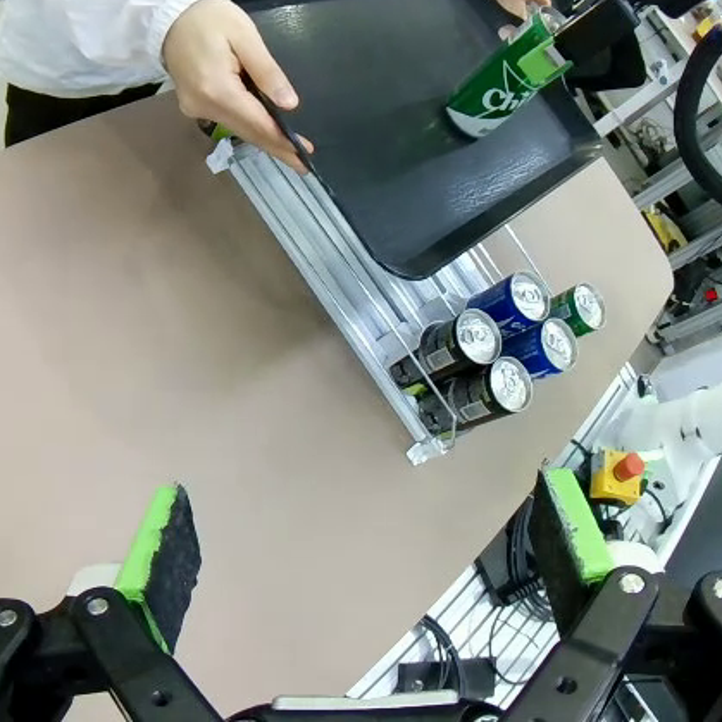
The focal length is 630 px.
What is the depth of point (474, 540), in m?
0.617
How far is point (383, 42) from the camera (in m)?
0.543
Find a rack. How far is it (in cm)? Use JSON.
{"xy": [379, 309], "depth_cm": 65.1}
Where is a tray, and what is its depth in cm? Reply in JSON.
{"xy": [376, 40], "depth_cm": 54.0}
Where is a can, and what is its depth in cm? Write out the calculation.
Location: (460, 343)
Endpoints: (435, 324), (452, 375)
Size in the image = sqrt((452 - 435)**2 + (375 - 324)**2) = 54 px
True size ~ 4.9 cm
Distance from the camera = focal length * true size / size in the image = 630 * 4.9 / 54 = 57.2 cm
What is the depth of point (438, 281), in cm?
70.3
